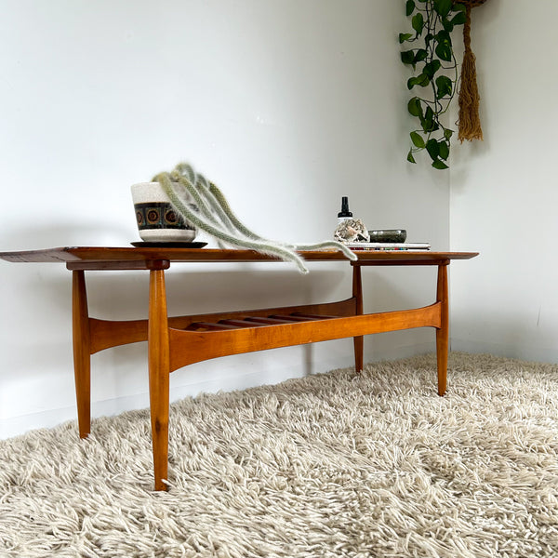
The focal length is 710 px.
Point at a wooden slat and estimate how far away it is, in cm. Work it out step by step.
Position in the image: (211, 325)
Opposite edges: (189, 325), (237, 326)
Size in pixels = sqrt((237 - 189)**2 + (326 - 325)**2) = 48 px
Actual size ~ 10.4 cm
Distance = focal length * actual size / size in pixels = 710 * 10.4 / 48 = 153.8 cm
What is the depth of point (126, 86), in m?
1.714
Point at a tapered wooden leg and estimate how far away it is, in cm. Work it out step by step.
Position in the image: (159, 374)
Opposite edges: (153, 262), (161, 489)
Size in pixels = sqrt((161 - 153)**2 + (489 - 262)**2) = 227 px
Actual size ~ 41.5 cm
Distance = focal length * actual size / size in pixels = 710 * 41.5 / 227 = 129.8 cm
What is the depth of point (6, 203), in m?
1.561
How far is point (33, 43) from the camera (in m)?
1.582
